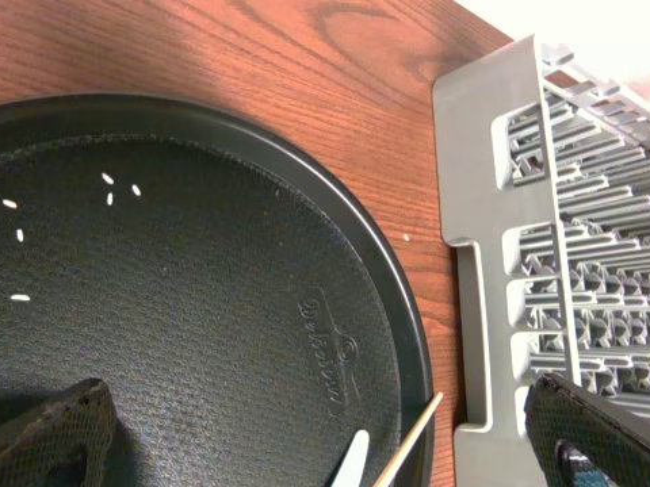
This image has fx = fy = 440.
distance gripper fingertips→the wooden chopstick at 394,464 (inches)? Round it.
~9 in
